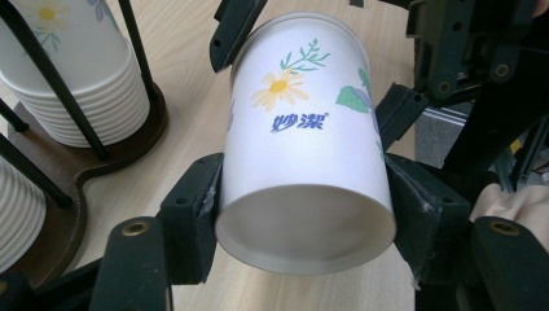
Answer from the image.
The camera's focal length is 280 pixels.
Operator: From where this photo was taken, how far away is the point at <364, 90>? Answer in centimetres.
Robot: 8.9
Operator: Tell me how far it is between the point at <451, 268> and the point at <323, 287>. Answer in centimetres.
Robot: 12.4
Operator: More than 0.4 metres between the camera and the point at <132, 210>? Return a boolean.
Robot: false
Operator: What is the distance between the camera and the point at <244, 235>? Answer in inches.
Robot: 3.2
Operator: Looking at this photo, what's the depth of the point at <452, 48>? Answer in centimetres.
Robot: 11.2
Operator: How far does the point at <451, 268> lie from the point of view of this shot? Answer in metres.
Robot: 0.070
